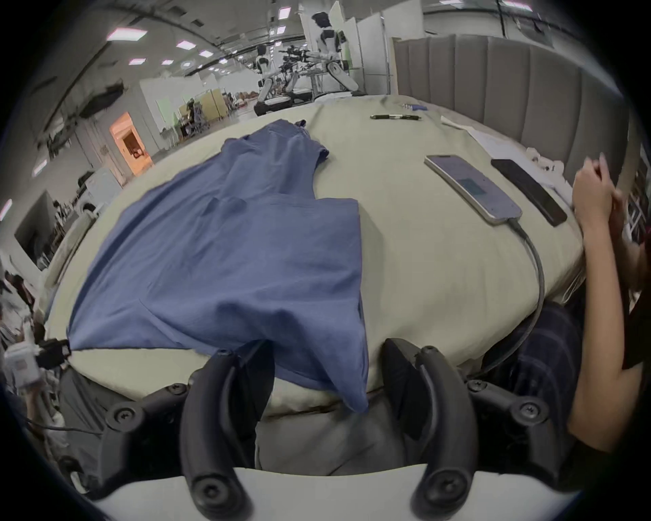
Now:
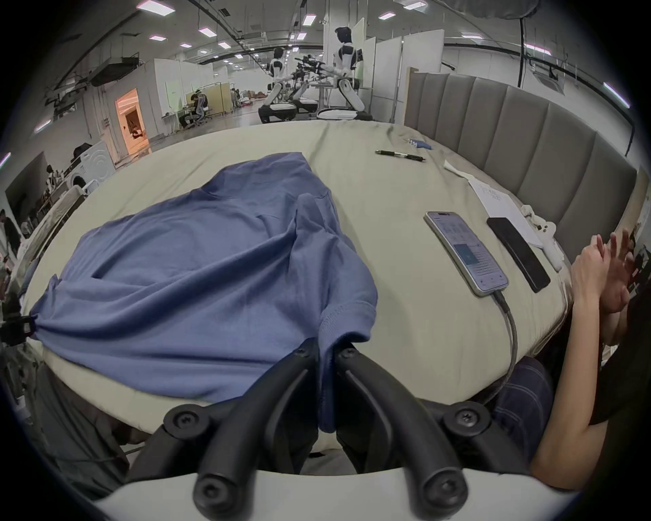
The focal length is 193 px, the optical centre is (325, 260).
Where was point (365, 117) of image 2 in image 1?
[359, 94]
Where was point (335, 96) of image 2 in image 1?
[327, 81]
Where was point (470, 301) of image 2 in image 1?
[484, 230]
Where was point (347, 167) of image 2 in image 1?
[343, 132]
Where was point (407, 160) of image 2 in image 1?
[403, 120]
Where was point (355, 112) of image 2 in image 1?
[350, 92]
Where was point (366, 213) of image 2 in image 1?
[364, 164]
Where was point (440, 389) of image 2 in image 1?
[467, 318]
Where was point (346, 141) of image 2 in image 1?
[341, 113]
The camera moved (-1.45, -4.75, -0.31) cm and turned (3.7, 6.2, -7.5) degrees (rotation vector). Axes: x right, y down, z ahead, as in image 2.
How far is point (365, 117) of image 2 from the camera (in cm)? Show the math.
In image 1: (359, 94)
Lens distortion: too large to triangulate
Depth ≈ 198.2 cm
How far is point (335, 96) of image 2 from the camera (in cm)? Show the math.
In image 1: (327, 81)
Lens distortion: too large to triangulate
Depth ≈ 370.6 cm
